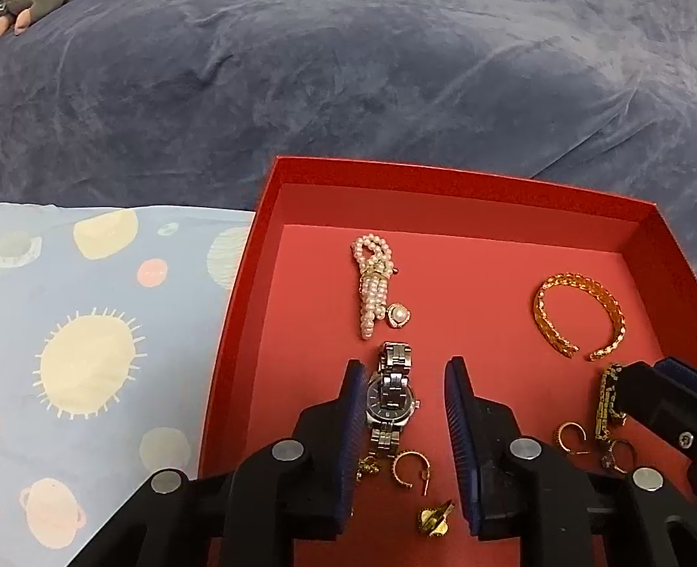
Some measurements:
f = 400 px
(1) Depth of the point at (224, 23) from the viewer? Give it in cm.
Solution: 52.0 centimetres.
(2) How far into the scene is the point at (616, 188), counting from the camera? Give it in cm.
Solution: 58.8 centimetres.
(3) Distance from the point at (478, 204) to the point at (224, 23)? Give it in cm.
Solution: 54.3 centimetres.
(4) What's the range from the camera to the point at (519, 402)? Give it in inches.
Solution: 7.0 inches.
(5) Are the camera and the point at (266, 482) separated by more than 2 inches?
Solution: Yep.
